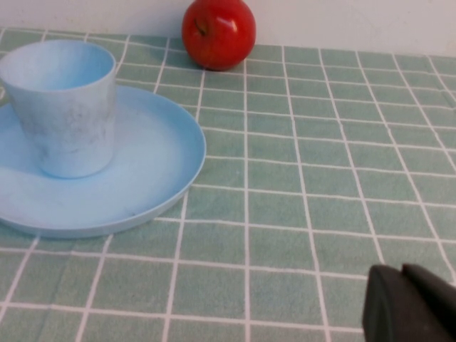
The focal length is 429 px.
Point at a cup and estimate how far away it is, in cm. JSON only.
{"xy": [67, 107], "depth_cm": 29.4}
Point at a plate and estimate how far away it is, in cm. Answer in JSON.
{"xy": [150, 164], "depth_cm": 37.4}
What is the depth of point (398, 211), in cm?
36.4
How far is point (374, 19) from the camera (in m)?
0.555
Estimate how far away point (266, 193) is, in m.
0.365
